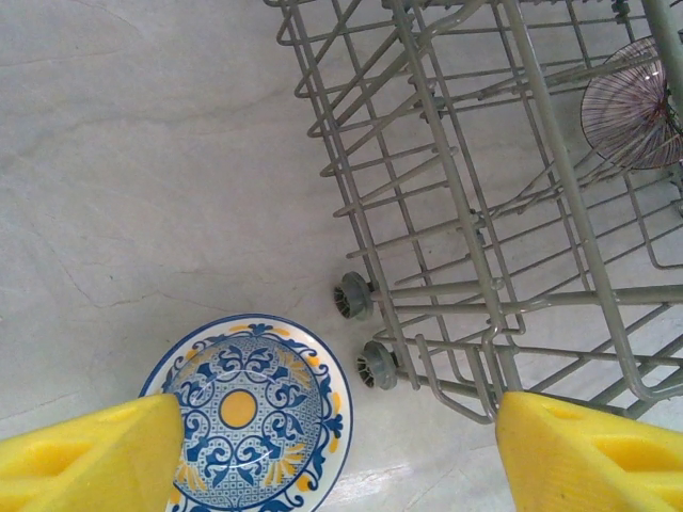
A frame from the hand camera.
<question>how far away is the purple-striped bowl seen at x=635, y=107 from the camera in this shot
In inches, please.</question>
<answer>15.7 inches.</answer>
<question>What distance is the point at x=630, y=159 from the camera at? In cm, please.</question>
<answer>41.2 centimetres.</answer>
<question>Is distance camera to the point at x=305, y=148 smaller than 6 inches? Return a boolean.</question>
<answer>False</answer>
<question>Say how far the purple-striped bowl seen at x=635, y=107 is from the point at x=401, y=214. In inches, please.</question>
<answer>10.3 inches.</answer>
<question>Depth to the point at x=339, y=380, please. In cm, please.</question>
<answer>25.0 centimetres.</answer>
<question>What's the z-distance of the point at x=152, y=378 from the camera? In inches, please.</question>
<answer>8.2 inches.</answer>
